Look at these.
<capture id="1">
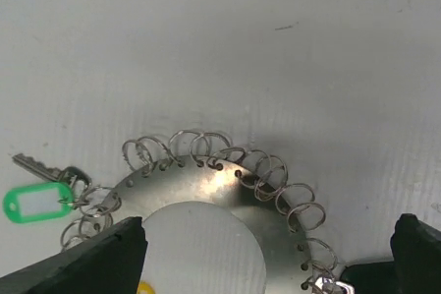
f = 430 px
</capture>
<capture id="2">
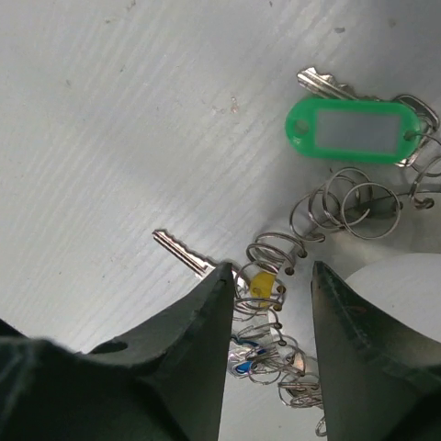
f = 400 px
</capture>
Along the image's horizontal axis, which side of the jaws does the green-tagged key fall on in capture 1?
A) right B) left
B)
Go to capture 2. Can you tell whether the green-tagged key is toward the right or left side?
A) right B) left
A)
